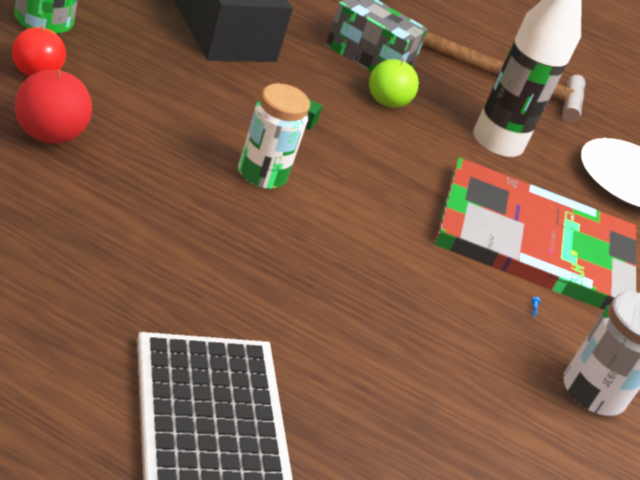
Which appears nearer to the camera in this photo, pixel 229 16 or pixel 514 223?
pixel 514 223

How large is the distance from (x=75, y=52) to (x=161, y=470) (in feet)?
2.173

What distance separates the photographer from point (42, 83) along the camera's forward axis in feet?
3.869

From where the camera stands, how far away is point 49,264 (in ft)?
3.547

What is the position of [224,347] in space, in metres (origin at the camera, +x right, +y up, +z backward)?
(-0.092, -0.104, -1.040)

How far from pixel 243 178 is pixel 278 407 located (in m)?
0.360

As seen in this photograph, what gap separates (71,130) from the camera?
1.195 meters

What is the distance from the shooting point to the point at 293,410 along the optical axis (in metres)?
1.027

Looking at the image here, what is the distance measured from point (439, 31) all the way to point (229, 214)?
64.6 cm

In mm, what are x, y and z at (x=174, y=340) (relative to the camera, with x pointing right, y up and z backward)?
(-139, -96, -1028)

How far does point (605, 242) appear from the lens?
1.351m

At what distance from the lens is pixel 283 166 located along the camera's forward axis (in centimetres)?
125.2

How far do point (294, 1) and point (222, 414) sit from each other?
0.854m

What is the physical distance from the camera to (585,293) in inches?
50.20

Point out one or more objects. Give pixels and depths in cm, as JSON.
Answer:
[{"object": "jar", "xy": [274, 136], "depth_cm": 121.9}]

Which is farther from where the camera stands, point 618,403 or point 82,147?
point 82,147

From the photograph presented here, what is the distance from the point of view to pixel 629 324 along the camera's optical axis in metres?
1.072
